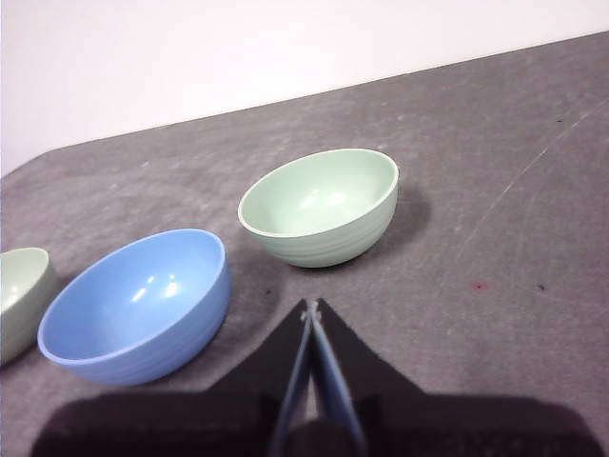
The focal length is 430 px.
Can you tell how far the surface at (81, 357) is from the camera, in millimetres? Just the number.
300
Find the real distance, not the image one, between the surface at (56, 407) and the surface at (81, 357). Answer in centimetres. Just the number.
4.6
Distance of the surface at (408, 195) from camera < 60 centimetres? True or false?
True.
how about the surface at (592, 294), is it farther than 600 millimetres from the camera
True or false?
False.
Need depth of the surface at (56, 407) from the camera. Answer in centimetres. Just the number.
30.8
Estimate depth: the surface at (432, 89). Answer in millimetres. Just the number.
623
